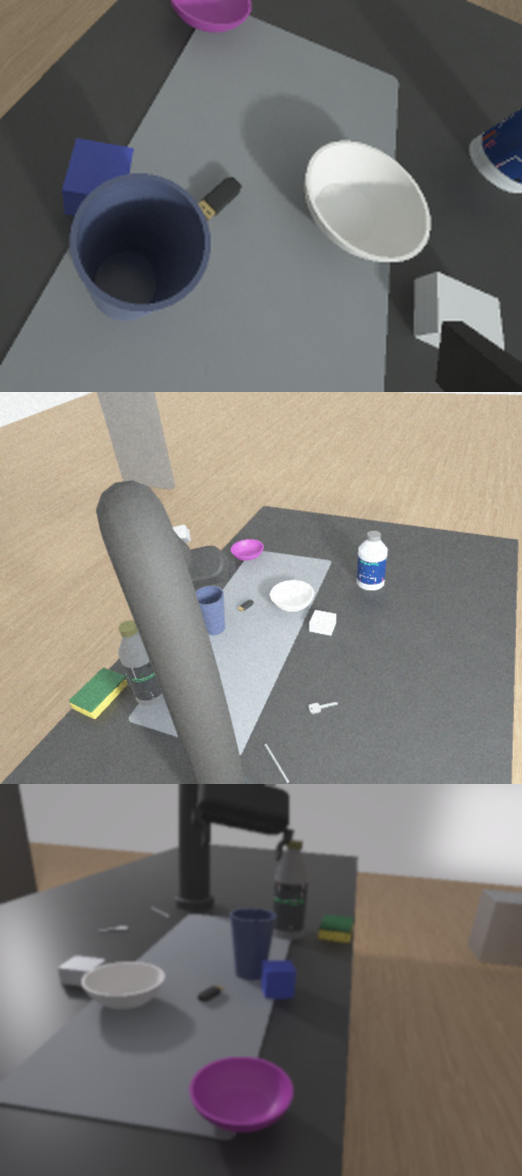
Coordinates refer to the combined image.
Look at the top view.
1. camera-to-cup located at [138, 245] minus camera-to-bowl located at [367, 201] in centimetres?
roughly -10.9 cm
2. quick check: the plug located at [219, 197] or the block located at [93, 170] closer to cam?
the block
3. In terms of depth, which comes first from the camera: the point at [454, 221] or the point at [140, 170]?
the point at [140, 170]
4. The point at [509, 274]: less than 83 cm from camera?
yes
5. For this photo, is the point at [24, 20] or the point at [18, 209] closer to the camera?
the point at [18, 209]
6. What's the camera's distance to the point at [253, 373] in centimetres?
roughly 27.0 cm
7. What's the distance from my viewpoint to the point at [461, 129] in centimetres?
roughly 46.8 cm
